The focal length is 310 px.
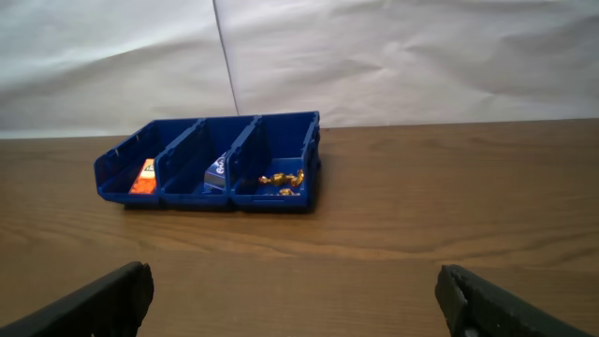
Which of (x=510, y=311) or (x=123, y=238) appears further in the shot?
(x=123, y=238)

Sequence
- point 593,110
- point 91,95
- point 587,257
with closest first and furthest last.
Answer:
point 587,257
point 593,110
point 91,95

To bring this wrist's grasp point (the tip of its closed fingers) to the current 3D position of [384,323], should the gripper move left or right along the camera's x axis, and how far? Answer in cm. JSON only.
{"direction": "right", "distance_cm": 7.2}

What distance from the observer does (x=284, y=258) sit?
0.33 meters

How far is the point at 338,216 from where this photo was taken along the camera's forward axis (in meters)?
0.38

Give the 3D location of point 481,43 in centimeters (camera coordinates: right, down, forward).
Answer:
(29.3, -20.4, 48.4)

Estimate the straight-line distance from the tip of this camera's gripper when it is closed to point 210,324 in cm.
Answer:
21.8

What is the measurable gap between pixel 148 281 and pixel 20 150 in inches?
34.61

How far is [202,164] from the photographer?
1.608ft

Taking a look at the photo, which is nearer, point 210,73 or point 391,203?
point 391,203

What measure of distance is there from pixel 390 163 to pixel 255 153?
20.6 centimetres

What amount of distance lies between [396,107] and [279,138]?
22.9cm

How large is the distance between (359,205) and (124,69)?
1.849 feet

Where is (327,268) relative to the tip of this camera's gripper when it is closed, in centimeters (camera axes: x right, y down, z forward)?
(3.0, 6.8, 21.3)

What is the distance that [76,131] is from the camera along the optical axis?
748 millimetres

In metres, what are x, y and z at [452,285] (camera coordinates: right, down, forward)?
(0.047, 0.035, 0.092)

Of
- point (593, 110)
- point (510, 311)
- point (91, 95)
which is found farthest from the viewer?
point (91, 95)

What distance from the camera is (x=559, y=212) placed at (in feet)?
1.11

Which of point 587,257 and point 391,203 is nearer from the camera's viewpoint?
point 587,257

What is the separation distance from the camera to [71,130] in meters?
0.75

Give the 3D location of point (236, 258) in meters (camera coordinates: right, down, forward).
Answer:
(-0.068, 0.097, 0.339)

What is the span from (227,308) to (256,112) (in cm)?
41.8

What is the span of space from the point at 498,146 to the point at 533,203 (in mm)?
146

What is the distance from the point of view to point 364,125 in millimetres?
592

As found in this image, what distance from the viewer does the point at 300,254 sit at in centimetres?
33.3

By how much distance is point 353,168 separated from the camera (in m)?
0.47

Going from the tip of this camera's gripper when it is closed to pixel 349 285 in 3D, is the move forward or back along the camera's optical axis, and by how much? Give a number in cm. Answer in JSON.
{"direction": "forward", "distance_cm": 19.0}
